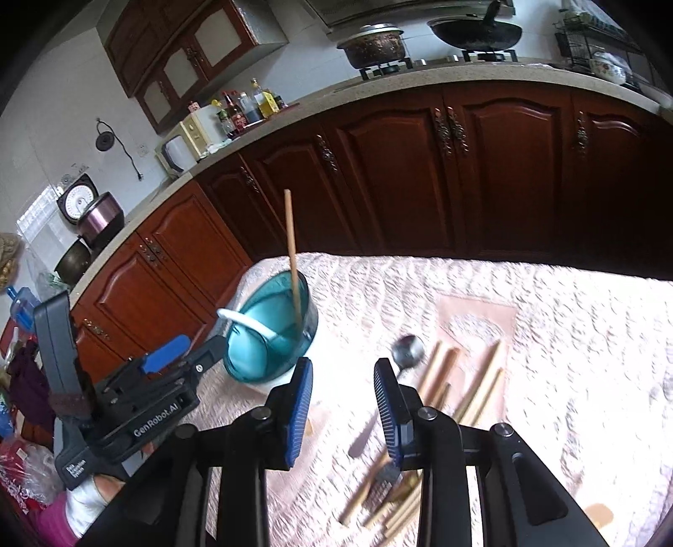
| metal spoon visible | Yes. |
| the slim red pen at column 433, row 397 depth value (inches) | Not in frame. |
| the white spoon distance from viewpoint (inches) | 11 |
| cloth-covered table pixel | column 547, row 316 |
